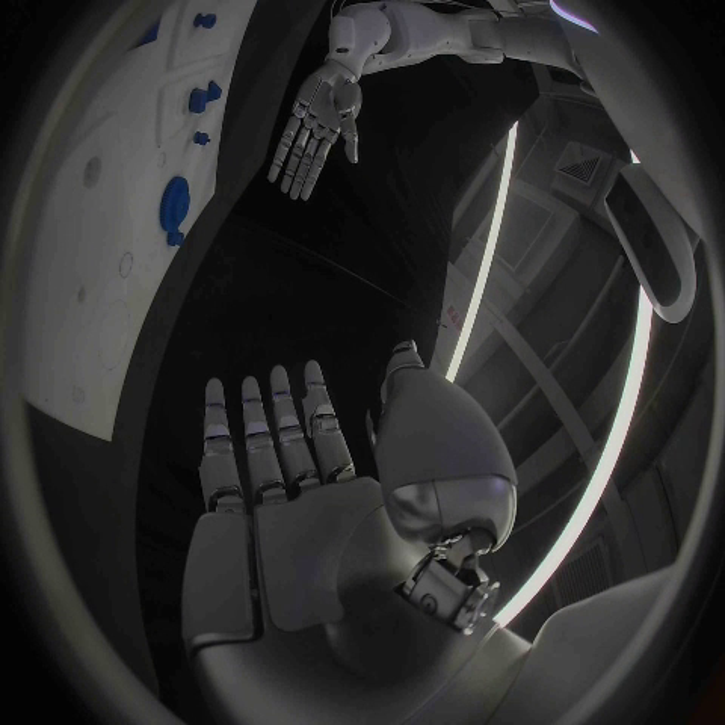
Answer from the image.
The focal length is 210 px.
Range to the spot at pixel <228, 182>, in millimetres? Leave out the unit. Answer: 346
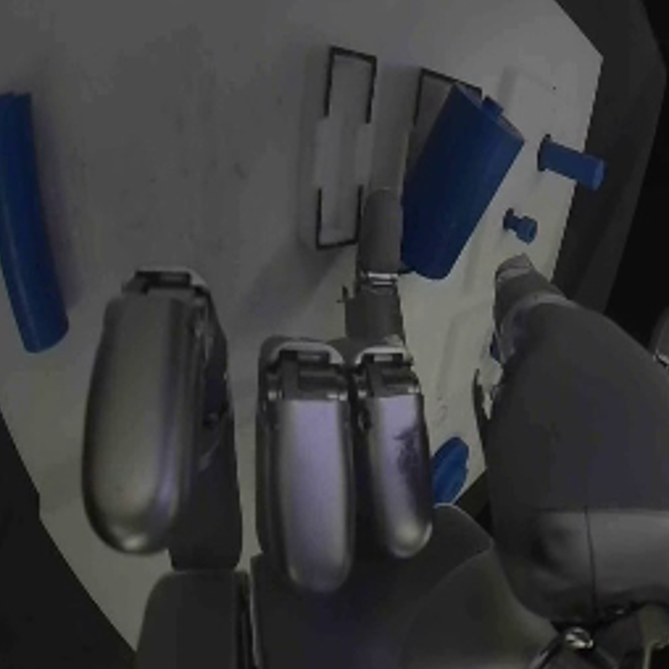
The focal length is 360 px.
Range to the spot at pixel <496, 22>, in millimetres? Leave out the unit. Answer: 139
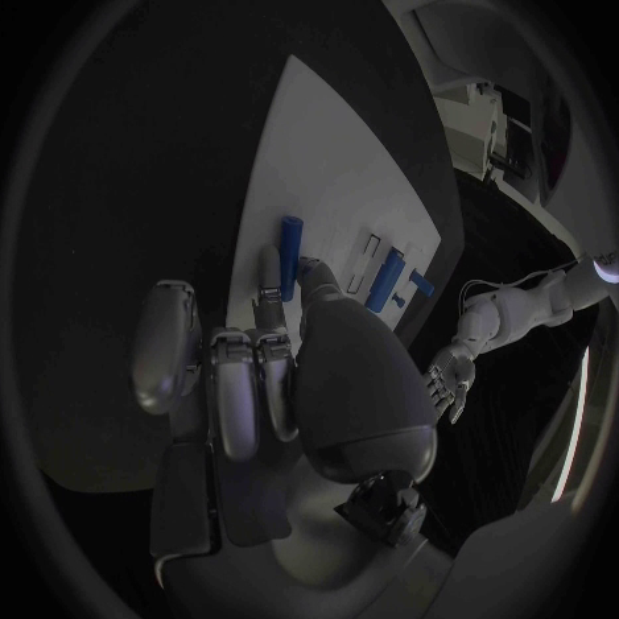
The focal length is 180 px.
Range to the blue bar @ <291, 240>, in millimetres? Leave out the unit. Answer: 115
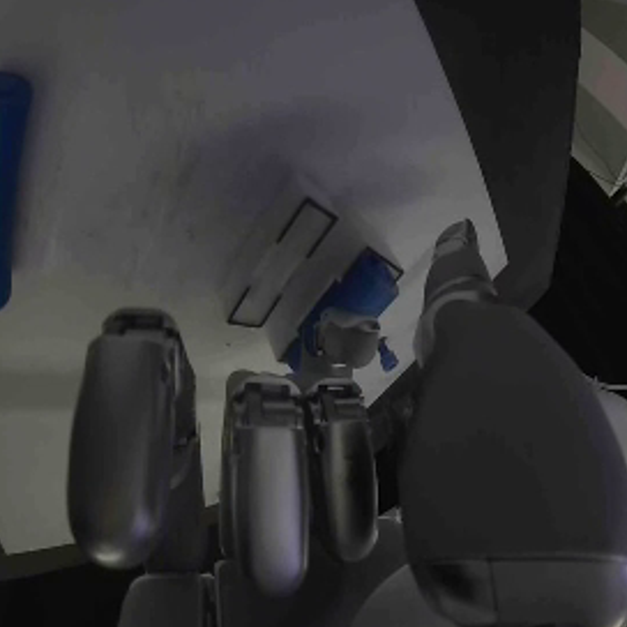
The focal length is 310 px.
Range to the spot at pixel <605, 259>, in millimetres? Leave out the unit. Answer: 925
